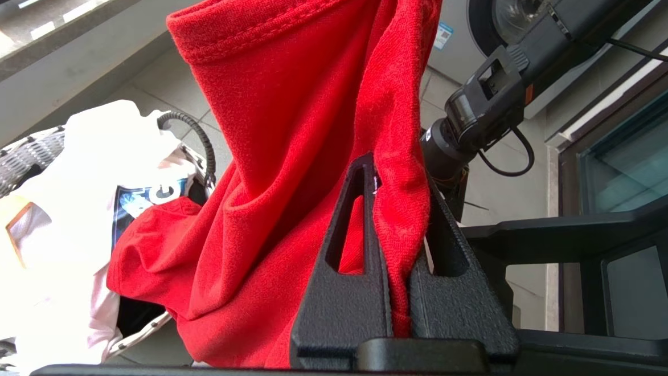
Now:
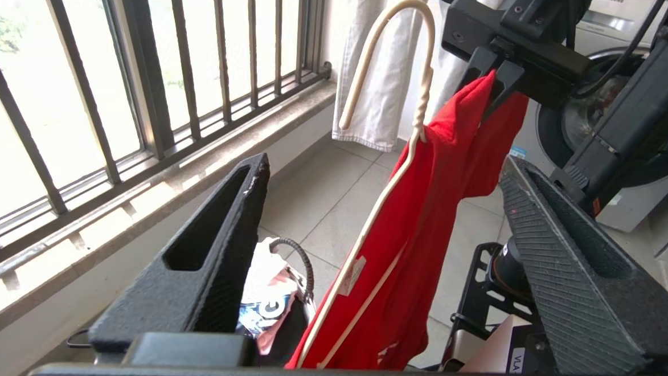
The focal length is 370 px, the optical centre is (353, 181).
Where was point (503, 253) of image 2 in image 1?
[425, 138]
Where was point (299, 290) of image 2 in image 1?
[198, 173]
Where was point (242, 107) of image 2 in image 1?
out of view
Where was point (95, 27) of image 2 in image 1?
out of view
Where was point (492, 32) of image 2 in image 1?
out of view
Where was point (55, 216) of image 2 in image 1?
out of view
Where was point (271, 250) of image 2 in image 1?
[161, 126]
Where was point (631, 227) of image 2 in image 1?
[532, 115]
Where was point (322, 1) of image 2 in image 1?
out of view
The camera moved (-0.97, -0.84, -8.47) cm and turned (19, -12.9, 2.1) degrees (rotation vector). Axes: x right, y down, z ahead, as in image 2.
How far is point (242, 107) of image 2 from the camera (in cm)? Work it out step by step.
Match in image 1: out of view, so can't triangulate
Depth by eye ≈ 122.7 cm
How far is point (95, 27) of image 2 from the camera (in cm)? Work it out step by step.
Match in image 1: out of view, so can't triangulate
Depth by eye ≈ 78.1 cm
